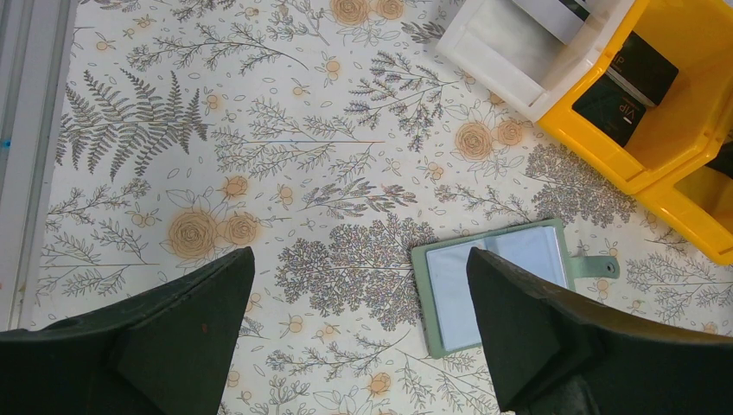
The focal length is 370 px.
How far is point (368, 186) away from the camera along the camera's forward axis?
351mm

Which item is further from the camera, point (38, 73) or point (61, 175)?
point (38, 73)

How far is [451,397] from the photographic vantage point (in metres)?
0.343

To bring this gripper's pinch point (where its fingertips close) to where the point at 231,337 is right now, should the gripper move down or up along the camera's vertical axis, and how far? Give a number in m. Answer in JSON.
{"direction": "down", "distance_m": 0.024}

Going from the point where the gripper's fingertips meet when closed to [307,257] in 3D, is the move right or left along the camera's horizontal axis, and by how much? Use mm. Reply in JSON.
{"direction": "left", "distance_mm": 53}

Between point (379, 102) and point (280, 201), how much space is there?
0.442 feet

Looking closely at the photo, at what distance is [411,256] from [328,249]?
77 mm

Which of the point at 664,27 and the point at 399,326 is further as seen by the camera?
the point at 664,27

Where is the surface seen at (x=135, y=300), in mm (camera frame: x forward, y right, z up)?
(88, -56, -21)

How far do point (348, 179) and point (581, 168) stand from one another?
24.5 cm

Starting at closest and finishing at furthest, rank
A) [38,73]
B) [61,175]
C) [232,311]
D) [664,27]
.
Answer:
[232,311], [61,175], [38,73], [664,27]

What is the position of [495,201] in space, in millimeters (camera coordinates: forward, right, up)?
(369, 127, 10)

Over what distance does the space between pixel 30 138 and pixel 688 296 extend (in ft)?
2.173

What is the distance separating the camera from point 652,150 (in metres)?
0.360

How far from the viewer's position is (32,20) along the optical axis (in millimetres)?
339

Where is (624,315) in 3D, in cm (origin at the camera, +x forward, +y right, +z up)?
(8.1, 5.7, -2.3)

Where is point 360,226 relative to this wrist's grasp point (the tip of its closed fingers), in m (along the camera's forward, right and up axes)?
(0.197, -0.006, 0.005)

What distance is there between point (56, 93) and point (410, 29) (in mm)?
333

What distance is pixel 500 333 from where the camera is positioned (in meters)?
0.115

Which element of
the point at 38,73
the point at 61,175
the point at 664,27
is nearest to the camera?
the point at 61,175

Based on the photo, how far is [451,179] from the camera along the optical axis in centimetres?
36.4

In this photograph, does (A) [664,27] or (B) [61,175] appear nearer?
(B) [61,175]

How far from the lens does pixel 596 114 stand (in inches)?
15.31

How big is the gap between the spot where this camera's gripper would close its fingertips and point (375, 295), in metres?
0.201

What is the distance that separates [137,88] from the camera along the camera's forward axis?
330 millimetres

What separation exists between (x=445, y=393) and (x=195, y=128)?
1.094ft

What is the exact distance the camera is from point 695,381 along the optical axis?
0.164 feet
